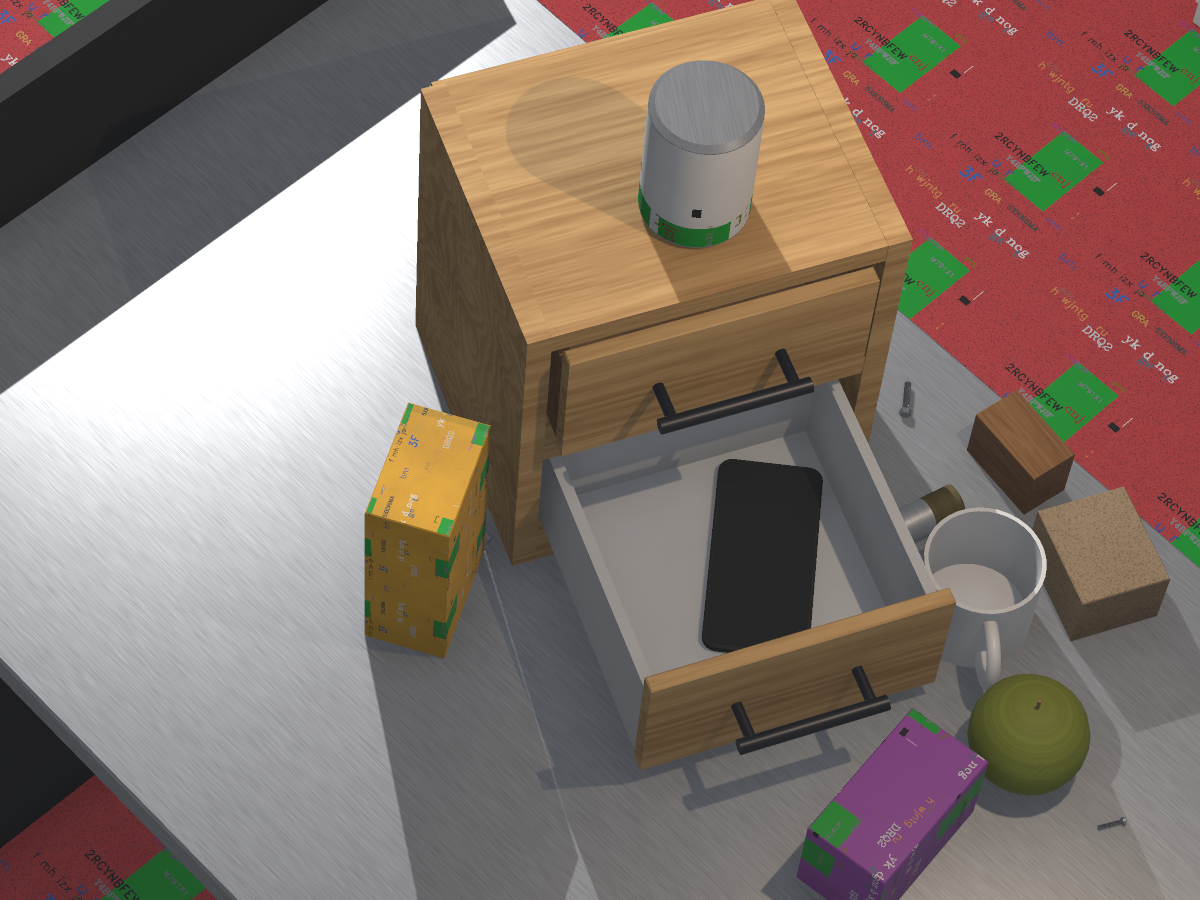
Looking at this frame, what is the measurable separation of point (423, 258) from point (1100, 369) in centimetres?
136.3

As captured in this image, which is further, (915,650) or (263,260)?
(263,260)

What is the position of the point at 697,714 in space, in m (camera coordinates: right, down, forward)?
(0.065, 0.175, 2.478)

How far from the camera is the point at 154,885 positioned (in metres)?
3.47

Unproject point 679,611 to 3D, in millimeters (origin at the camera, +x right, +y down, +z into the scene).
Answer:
(55, 112, 2585)

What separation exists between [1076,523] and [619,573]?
1.049 ft

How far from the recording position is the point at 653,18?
4042 millimetres

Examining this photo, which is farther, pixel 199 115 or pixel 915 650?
pixel 199 115

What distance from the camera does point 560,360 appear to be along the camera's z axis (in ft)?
7.97

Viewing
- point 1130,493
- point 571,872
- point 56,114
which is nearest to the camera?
point 571,872

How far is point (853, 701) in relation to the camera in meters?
2.55

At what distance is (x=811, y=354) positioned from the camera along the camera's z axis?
8.189ft

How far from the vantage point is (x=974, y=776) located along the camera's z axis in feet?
8.10

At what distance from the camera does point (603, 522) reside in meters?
2.62

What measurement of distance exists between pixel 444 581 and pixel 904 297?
146.0 cm

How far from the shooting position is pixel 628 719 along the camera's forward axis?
2.52 meters

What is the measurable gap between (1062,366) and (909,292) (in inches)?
6.94
